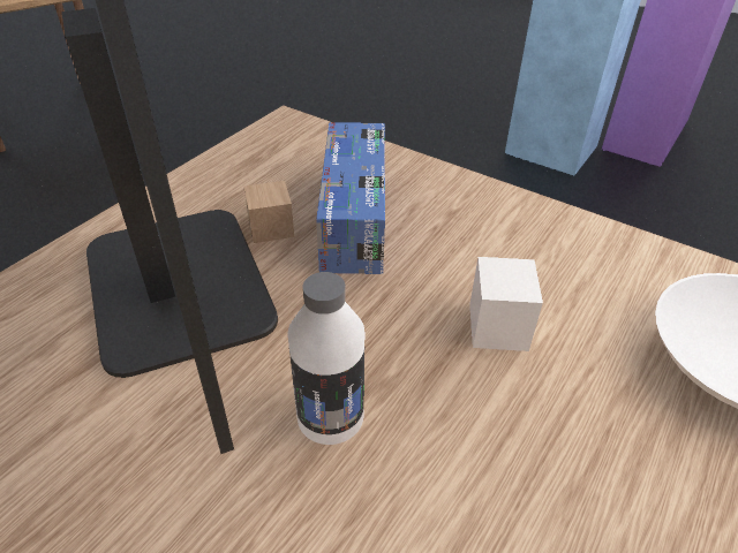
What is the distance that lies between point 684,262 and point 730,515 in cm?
31.1

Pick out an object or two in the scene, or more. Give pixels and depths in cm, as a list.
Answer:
- bottle (328,362): 44.1 cm
- block (504,303): 55.2 cm
- box (352,199): 64.7 cm

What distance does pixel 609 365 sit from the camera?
0.58 metres

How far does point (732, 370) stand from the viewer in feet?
1.88

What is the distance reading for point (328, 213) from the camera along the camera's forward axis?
0.63 metres

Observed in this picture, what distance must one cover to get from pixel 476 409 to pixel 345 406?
130 mm

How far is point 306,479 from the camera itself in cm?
48.9

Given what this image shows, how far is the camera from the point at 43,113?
2287 millimetres

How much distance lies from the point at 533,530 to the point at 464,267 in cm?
30.0

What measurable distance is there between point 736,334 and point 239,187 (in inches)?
23.33

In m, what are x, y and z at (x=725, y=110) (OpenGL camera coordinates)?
(1.393, 0.650, -2.379)

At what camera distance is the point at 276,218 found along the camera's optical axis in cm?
69.4

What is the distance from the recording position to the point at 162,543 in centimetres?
45.0

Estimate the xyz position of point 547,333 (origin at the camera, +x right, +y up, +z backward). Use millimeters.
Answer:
(178, -57, -610)

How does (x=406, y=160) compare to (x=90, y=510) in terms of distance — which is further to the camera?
(x=406, y=160)

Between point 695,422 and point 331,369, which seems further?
point 695,422

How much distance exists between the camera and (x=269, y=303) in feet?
2.04

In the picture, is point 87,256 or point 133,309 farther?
point 87,256
